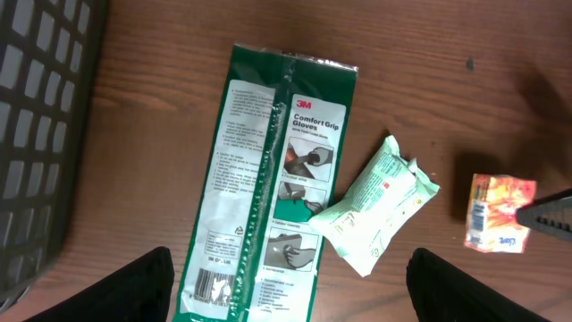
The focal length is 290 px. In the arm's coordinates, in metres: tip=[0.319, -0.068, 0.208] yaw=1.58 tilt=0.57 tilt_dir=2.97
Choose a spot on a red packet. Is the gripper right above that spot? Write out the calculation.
Red packet: at (501, 192)
Spot straight below the gripper: (264, 215)
Offset right in the picture ≈ 0.221 m
Offset up in the picture ≈ 0.025 m
Picture right, in the arm's axes = (cos(yaw), sin(yaw)) = (cos(1.58), sin(1.58)) = (-0.009, 1.000)
Picture up, in the arm's axes = (-sin(yaw), cos(yaw)) = (-1.000, -0.009)
Move = offset right · picture right + offset up · picture up = 0.221 · (-0.009, 1.000) + 0.025 · (-1.000, -0.009) = (-0.027, 0.221) m
New position = tip + move = (0.319, -0.068) + (-0.027, 0.221) = (0.292, 0.153) m
Length of the move = √((-0.027)² + 0.221²) = 0.223 m
Lined up (within 0.02 m)? 0.223 ≥ 0.02, so no
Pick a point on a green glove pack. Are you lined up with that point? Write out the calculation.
Green glove pack: at (248, 280)
Spot straight below the gripper: (264, 215)
Offset right in the picture ≈ -0.015 m
Offset up in the picture ≈ -0.063 m
Picture right, in the arm's axes = (cos(yaw), sin(yaw)) = (cos(1.58), sin(1.58)) = (-0.009, 1.000)
Picture up, in the arm's axes = (-sin(yaw), cos(yaw)) = (-1.000, -0.009)
Move = offset right · picture right + offset up · picture up = -0.015 · (-0.009, 1.000) + (-0.063) · (-1.000, -0.009) = (0.063, -0.014) m
New position = tip + move = (0.319, -0.068) + (0.063, -0.014) = (0.382, -0.082) m
Length of the move = √(0.063² + (-0.014)²) = 0.065 m
Lined up (within 0.02 m)? 0.065 ≥ 0.02, so no
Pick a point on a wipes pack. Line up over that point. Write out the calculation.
Wipes pack: at (391, 189)
Spot straight below the gripper: (264, 215)
Offset right in the picture ≈ 0.123 m
Offset up in the picture ≈ 0.027 m
Picture right, in the arm's axes = (cos(yaw), sin(yaw)) = (cos(1.58), sin(1.58)) = (-0.009, 1.000)
Picture up, in the arm's axes = (-sin(yaw), cos(yaw)) = (-1.000, -0.009)
Move = offset right · picture right + offset up · picture up = 0.123 · (-0.009, 1.000) + 0.027 · (-1.000, -0.009) = (-0.028, 0.123) m
New position = tip + move = (0.319, -0.068) + (-0.028, 0.123) = (0.291, 0.055) m
Length of the move = √((-0.028)² + 0.123²) = 0.126 m
Lined up before the move (within 0.02 m)? 0.126 ≥ 0.02, so no
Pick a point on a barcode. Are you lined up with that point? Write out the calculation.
Barcode: at (213, 285)
Spot straight below the gripper: (264, 215)
Offset right in the picture ≈ -0.049 m
Offset up in the picture ≈ -0.068 m
Picture right, in the arm's axes = (cos(yaw), sin(yaw)) = (cos(1.58), sin(1.58)) = (-0.009, 1.000)
Picture up, in the arm's axes = (-sin(yaw), cos(yaw)) = (-1.000, -0.009)
Move = offset right · picture right + offset up · picture up = -0.049 · (-0.009, 1.000) + (-0.068) · (-1.000, -0.009) = (0.068, -0.048) m
New position = tip + move = (0.319, -0.068) + (0.068, -0.048) = (0.387, -0.116) m
Length of the move = √(0.068² + (-0.048)²) = 0.083 m
Lined up (within 0.02 m)? 0.083 ≥ 0.02, so no
